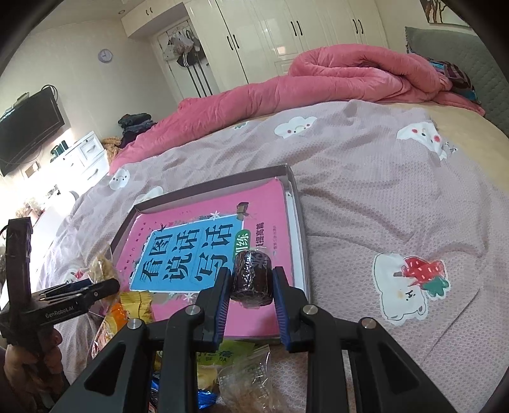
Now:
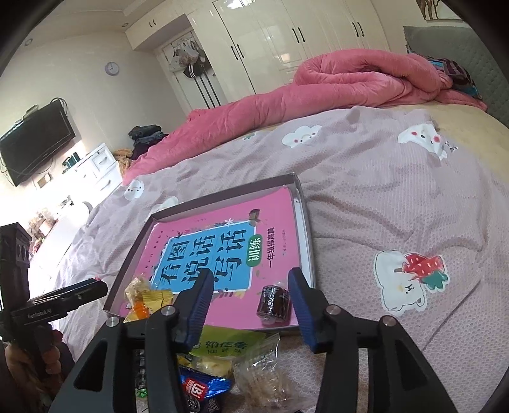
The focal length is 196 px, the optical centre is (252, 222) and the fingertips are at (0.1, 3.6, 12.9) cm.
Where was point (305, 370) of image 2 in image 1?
[298, 382]
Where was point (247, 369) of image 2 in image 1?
[234, 383]
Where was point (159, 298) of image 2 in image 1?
[137, 300]
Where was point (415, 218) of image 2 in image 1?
[416, 219]
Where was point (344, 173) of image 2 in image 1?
[341, 168]
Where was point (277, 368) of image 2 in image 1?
[267, 384]
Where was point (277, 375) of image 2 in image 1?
[267, 392]
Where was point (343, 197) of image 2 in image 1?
[340, 192]
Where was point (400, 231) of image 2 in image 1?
[400, 232]
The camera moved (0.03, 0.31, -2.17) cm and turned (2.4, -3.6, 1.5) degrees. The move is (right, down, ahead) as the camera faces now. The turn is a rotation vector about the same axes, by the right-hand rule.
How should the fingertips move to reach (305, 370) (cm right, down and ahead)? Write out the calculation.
Match in image 1: (298, 382)
Lens distortion: too large to triangulate
Depth: about 12.2 cm
Right of the camera: about 4.4 cm
Down from the camera: about 12.2 cm
From the fingertips = (right, down, depth) - fingertips = (4.4, 12.2, 12.2) - (0.1, 3.6, 12.9) = (4.3, 8.6, -0.7) cm
Between the fingers? no
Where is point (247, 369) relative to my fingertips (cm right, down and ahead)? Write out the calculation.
Match in image 1: (234, 383)
Lens distortion: too large to triangulate
Depth: about 11.7 cm
Right of the camera: about -0.4 cm
Down from the camera: about 11.2 cm
From the fingertips = (right, down, depth) - fingertips = (-0.4, 11.2, 11.7) - (0.1, 3.6, 12.9) = (-0.5, 7.6, -1.2) cm
Between the fingers? no
